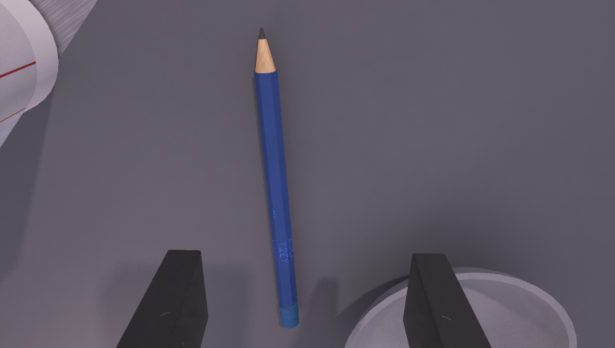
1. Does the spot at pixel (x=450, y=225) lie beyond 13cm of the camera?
Yes.
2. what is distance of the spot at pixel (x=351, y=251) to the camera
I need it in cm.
Roughly 20.6cm.
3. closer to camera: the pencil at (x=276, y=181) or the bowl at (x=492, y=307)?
The pencil.
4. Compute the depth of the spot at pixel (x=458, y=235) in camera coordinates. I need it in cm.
Roughly 20.2cm.
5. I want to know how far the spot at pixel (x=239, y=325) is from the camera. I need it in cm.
Roughly 22.4cm.
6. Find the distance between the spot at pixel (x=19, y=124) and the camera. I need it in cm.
Roughly 18.0cm.
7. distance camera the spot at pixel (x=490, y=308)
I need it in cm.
Roughly 21.4cm.
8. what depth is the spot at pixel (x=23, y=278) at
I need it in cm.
Roughly 21.2cm.
